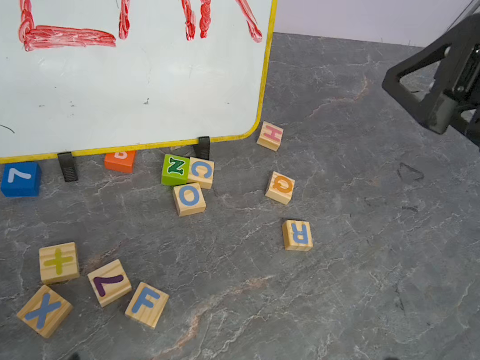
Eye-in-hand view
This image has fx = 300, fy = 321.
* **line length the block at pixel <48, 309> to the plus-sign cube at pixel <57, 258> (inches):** 1.6
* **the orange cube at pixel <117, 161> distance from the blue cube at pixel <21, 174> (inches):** 3.7
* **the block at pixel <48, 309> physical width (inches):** 1.3
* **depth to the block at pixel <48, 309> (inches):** 10.1
